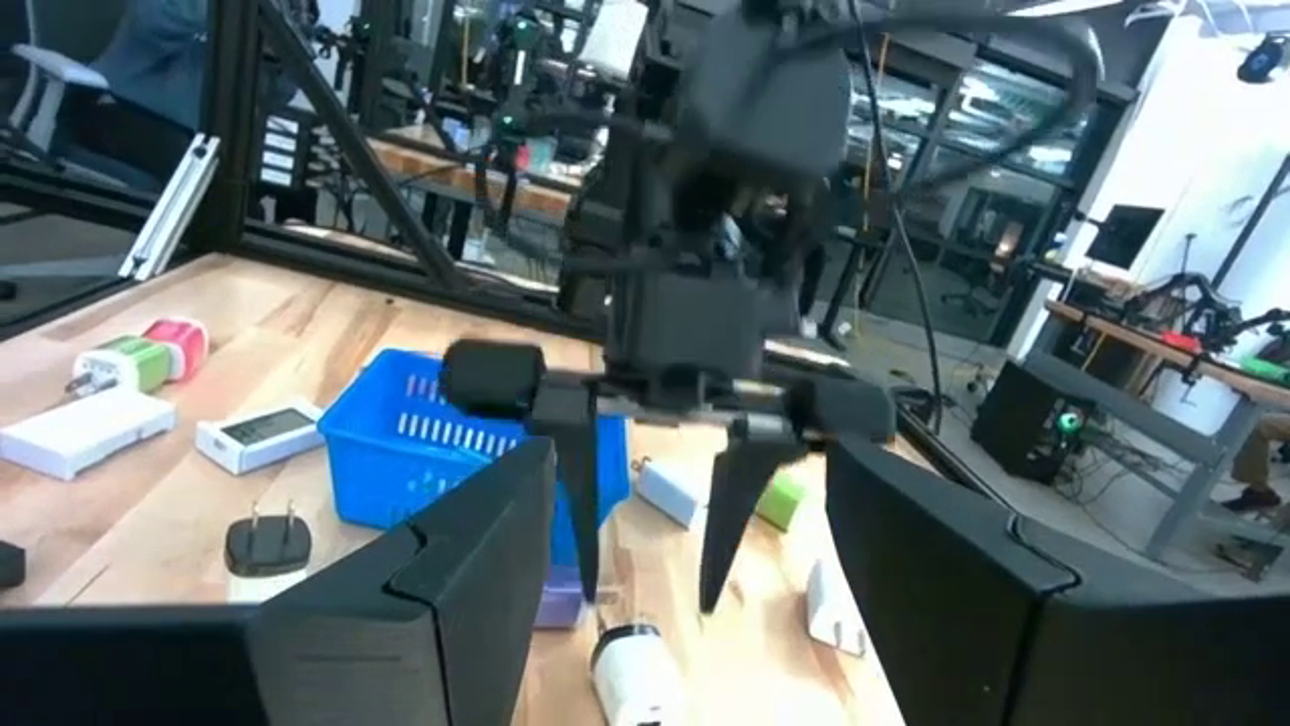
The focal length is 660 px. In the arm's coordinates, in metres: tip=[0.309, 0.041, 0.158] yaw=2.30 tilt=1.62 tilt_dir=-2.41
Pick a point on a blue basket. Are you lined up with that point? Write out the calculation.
Blue basket: pixel (396, 446)
Spot straight below the gripper: below the image
Gap right in the image ≈ -0.103 m
Gap up in the image ≈ 0.186 m
Image right, in the arm's axes = (cos(yaw), sin(yaw)) = (cos(2.30), sin(2.30)) = (-0.666, 0.746)
Image up, in the arm's axes = (-sin(yaw), cos(yaw)) = (-0.746, -0.666)
Move = gap right × image right + gap up × image up = -0.103 × (-0.666, 0.746) + 0.186 × (-0.746, -0.666) = (-0.070, -0.201) m
Target = tip + move = (0.309, 0.041) + (-0.070, -0.201) = (0.239, -0.160) m
Distance to move = √((-0.070)² + (-0.201)²) = 0.213 m
Lined up (within 0.02 m)? 0.213 ≥ 0.02, so no
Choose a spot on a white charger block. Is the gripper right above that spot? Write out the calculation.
White charger block: pixel (69, 436)
Spot straight below the gripper: below the image
Gap right in the image ≈ -0.255 m
Gap up in the image ≈ 0.184 m
Image right, in the arm's axes = (cos(yaw), sin(yaw)) = (cos(2.30), sin(2.30)) = (-0.666, 0.746)
Image up, in the arm's axes = (-sin(yaw), cos(yaw)) = (-0.746, -0.666)
Move = gap right × image right + gap up × image up = -0.255 × (-0.666, 0.746) + 0.184 × (-0.746, -0.666) = (0.033, -0.313) m
Target = tip + move = (0.309, 0.041) + (0.033, -0.313) = (0.342, -0.272) m
Distance to move = √(0.033² + (-0.313)²) = 0.315 m
Lined up (within 0.02 m)? 0.315 ≥ 0.02, so no
